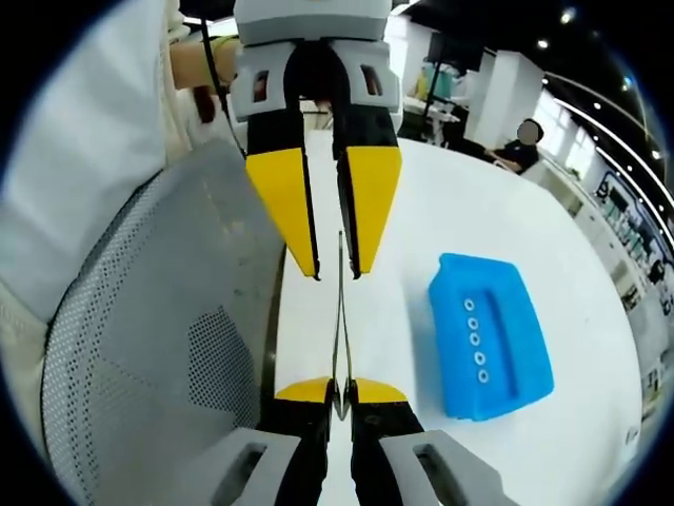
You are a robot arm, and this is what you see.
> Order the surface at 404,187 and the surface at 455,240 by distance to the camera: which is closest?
The surface at 455,240.
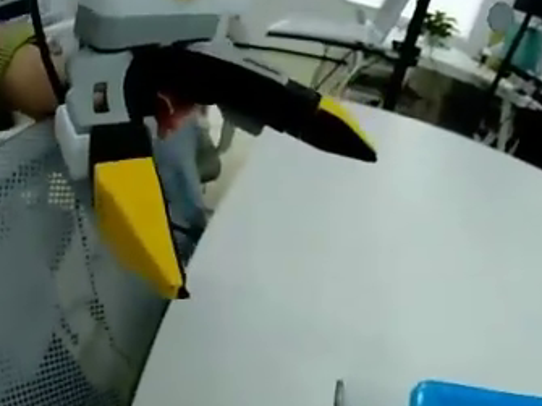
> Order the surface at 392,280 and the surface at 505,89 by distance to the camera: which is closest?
The surface at 392,280.
